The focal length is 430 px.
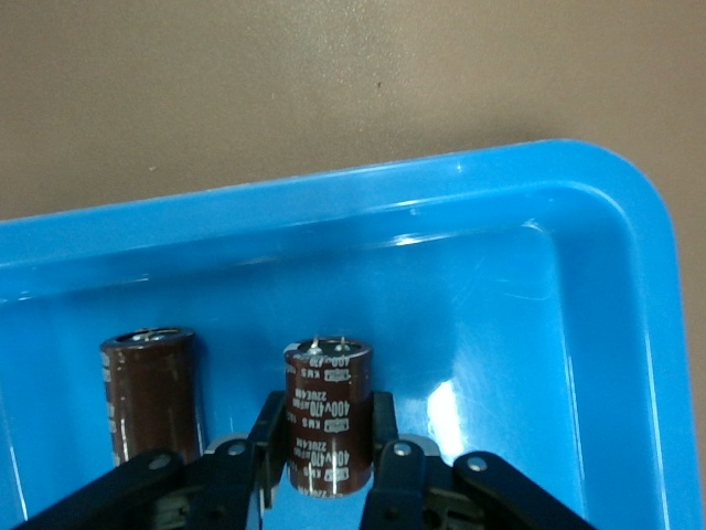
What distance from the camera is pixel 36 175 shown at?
6.22 inches

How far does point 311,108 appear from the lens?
0.518 feet

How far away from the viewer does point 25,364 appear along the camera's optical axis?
0.160m

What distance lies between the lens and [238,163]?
15.9cm

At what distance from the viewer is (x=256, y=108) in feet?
0.517

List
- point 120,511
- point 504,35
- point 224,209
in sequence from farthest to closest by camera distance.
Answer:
point 504,35, point 224,209, point 120,511

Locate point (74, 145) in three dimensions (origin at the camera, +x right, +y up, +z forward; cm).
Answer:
(-10.5, 4.6, 15.8)

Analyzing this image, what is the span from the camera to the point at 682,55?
0.159 m

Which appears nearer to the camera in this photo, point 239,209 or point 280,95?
point 239,209

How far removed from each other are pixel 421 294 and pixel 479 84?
0.081m

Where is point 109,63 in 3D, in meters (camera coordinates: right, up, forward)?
(-0.091, 0.076, 0.156)

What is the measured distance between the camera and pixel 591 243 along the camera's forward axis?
0.145m

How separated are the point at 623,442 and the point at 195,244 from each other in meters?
0.159

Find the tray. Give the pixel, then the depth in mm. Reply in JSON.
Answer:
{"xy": [618, 330], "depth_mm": 143}

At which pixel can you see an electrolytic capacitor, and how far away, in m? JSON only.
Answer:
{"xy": [329, 415], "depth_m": 0.132}

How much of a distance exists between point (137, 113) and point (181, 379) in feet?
0.323

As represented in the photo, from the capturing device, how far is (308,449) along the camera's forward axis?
0.439 ft

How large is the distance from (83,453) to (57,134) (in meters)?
0.121

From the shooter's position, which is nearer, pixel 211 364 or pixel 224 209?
pixel 224 209
